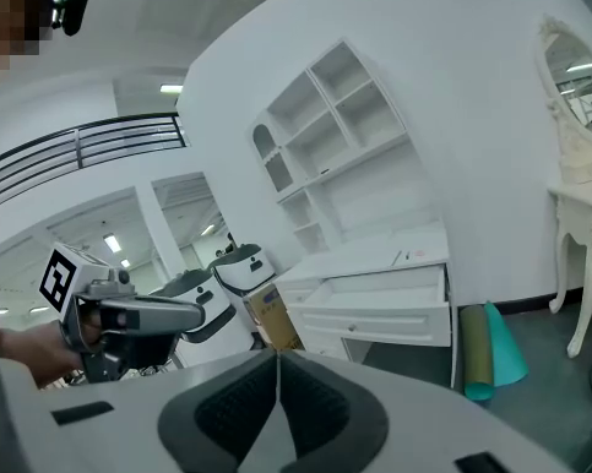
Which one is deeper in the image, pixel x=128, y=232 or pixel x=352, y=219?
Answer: pixel x=128, y=232
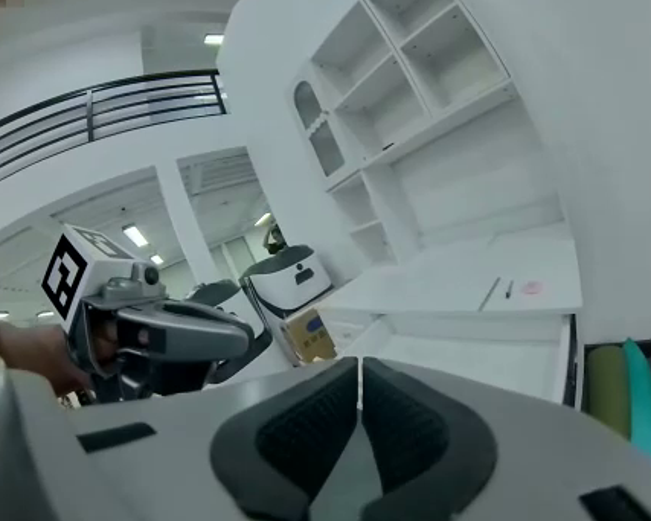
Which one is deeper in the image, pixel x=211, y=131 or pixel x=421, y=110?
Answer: pixel x=211, y=131
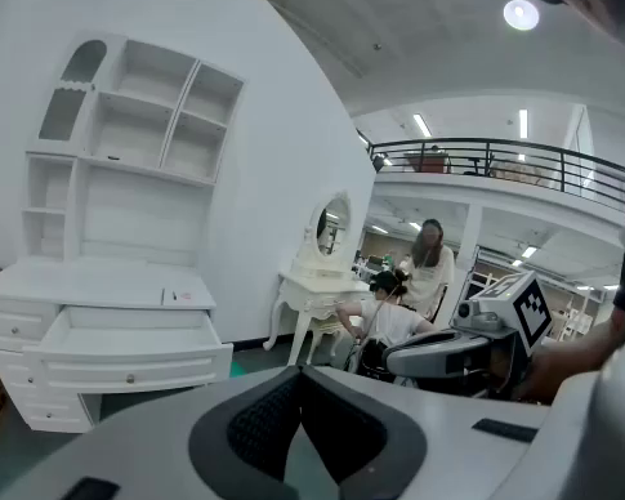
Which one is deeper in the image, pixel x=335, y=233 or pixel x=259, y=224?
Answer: pixel x=335, y=233
